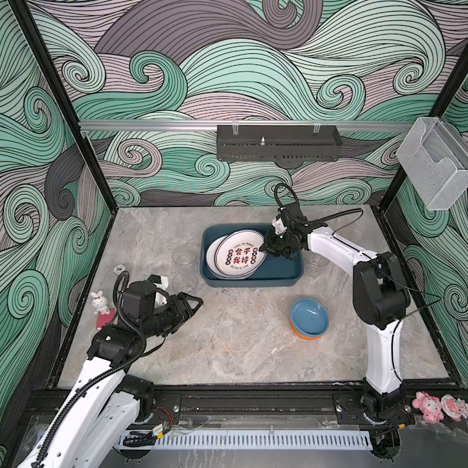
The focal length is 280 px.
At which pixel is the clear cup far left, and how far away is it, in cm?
(183, 256), 106.2 cm
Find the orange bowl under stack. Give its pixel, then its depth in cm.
(313, 338), 84.4 cm
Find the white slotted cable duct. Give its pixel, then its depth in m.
(318, 440), 0.709 m
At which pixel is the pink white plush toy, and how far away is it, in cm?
(456, 409), 72.4 cm
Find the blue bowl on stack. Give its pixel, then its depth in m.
(309, 317), 0.864 m
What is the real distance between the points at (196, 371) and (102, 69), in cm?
94.3
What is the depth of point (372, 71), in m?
0.869
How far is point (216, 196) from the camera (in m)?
1.249
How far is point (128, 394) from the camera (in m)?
0.637
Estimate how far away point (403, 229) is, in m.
1.162
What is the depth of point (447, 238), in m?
0.923
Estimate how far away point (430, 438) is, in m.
0.712
